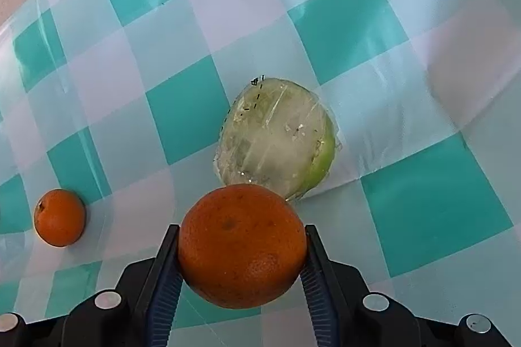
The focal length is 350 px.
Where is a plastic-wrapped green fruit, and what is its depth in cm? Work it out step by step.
Location: (277, 137)
Edge pixels: (222, 123), (335, 152)
Apparent size = √((335 − 222)² + (152 − 123)²) = 117 px
True size ≈ 5.6 cm
Depth = focal length × true size / apparent size = 350 × 5.6 / 117 = 16.8 cm
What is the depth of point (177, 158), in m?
0.231
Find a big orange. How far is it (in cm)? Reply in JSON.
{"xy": [243, 247], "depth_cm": 9.6}
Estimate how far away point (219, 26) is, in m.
0.222
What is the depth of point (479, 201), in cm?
12.3
